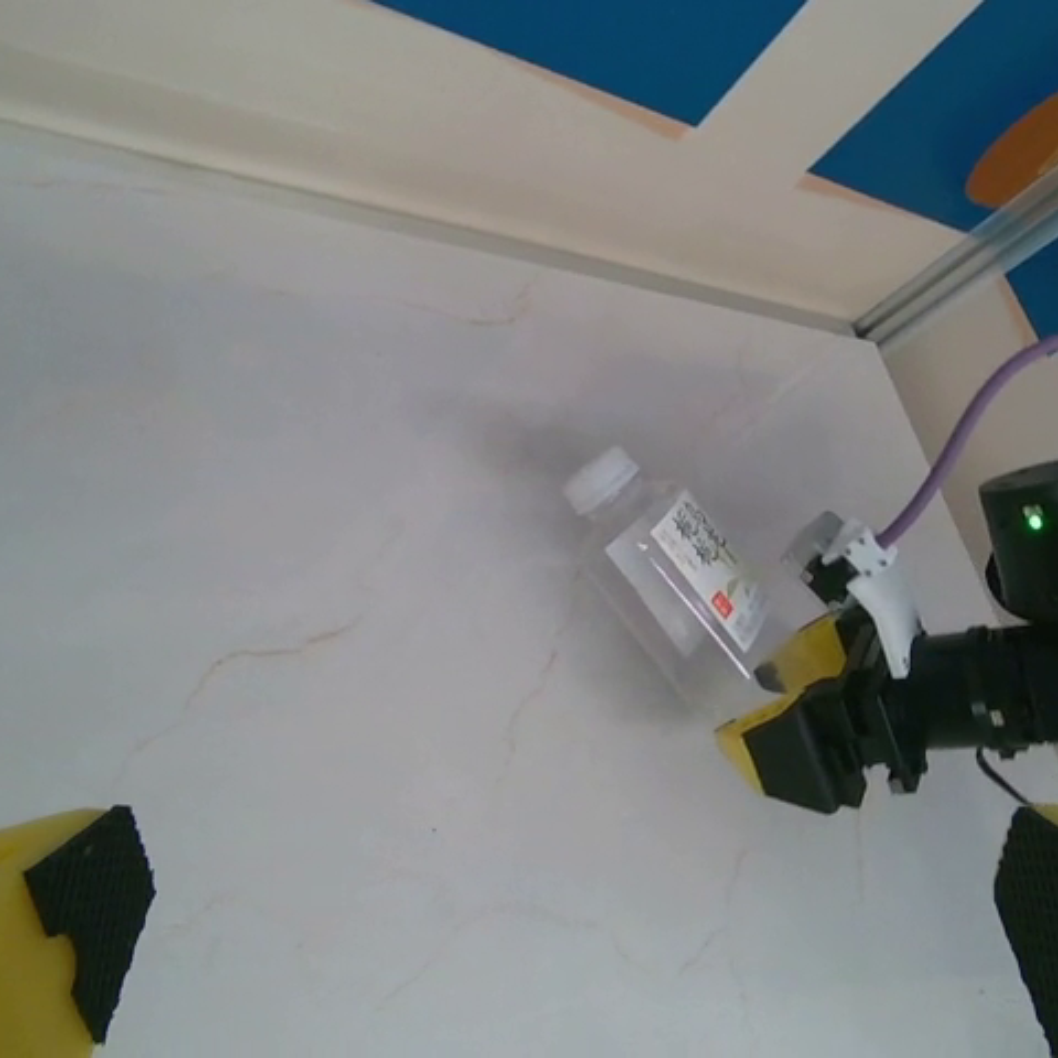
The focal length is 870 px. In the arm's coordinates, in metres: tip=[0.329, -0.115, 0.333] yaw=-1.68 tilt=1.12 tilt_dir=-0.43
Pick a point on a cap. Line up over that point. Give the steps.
Cap: pixel (598, 483)
Going straight down, the gripper lands at: (102, 1015)
Gap right in the image ≈ 0.193 m
Gap up in the image ≈ 0.280 m
Image right, in the arm's axes = (cos(yaw), sin(yaw)) = (cos(-1.68), sin(-1.68)) = (-0.109, -0.994)
Image up, in the arm's axes = (-sin(yaw), cos(yaw)) = (0.994, -0.109)
Move = gap right × image right + gap up × image up = 0.193 × (-0.109, -0.994) + 0.280 × (0.994, -0.109) = (0.257, -0.222) m
Target = tip + move = (0.329, -0.115) + (0.257, -0.222) = (0.586, -0.337) m
Length of the move = √(0.257² + (-0.222)²) = 0.340 m
Lined up to begin with (within 0.02 m)? 0.340 ≥ 0.02, so no
